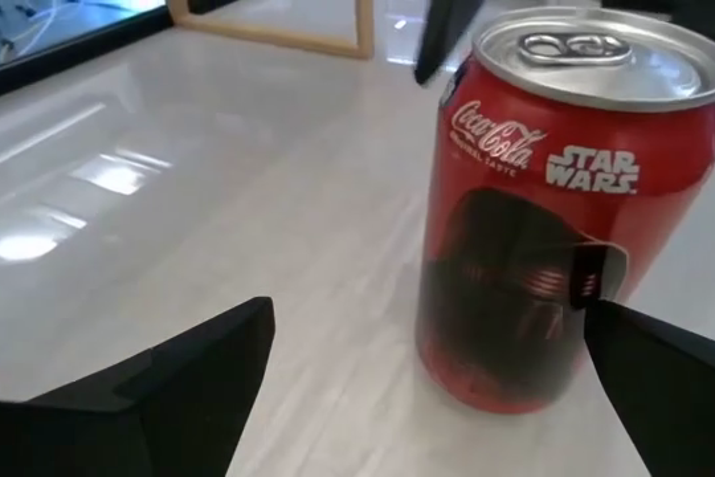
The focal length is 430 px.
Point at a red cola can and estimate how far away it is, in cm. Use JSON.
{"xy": [579, 123], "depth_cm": 8.7}
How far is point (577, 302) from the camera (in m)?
0.112
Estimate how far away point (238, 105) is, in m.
0.351
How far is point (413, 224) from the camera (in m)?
0.243
